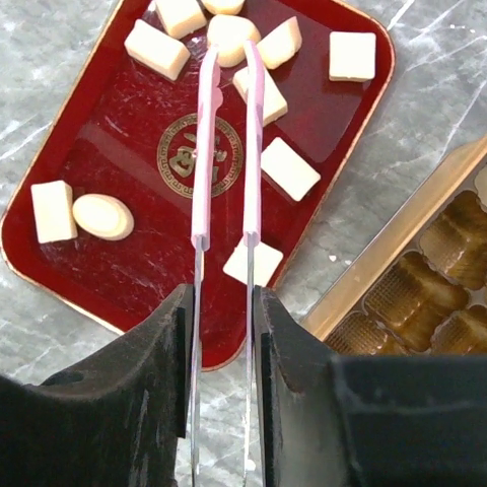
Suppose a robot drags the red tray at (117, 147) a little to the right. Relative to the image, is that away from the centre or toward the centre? toward the centre
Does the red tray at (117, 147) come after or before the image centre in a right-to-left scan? after
